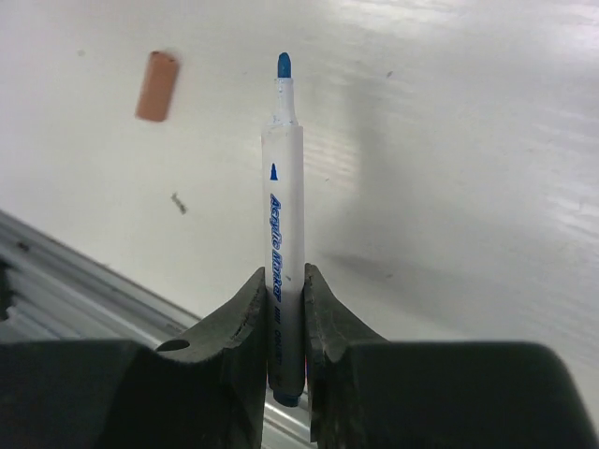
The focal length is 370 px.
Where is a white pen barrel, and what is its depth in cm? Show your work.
Location: (282, 139)
Edge pixels: (282, 124), (286, 396)
Size in pixels = √((286 − 282)² + (396 − 124)²) = 272 px
Actual size ≈ 8.2 cm
Distance = focal length × actual size / size in pixels = 370 × 8.2 / 272 = 11.2 cm
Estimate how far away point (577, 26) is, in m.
0.104
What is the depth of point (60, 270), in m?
0.304
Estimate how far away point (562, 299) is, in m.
0.131
